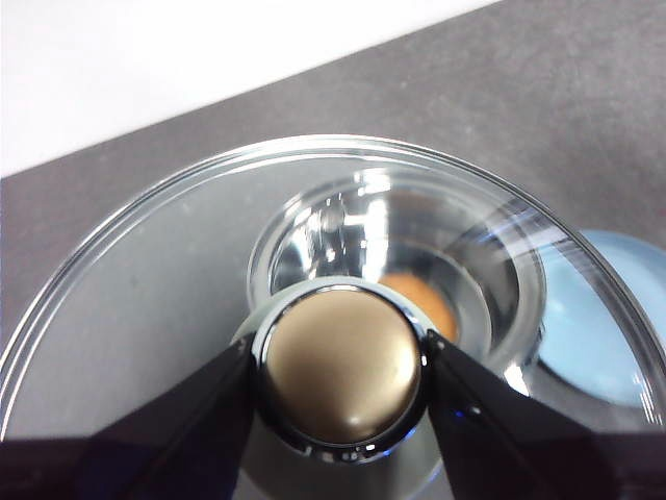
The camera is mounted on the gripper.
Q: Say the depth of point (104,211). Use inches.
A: Roughly 25.3 in from the viewpoint.
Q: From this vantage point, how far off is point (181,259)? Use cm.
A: Approximately 18.5 cm.
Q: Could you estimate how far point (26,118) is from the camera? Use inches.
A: Close to 25.5 in.
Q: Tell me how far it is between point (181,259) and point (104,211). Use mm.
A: Roughly 526 mm.
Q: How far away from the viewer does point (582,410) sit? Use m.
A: The depth is 0.437 m.
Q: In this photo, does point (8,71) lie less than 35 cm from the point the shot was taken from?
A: No
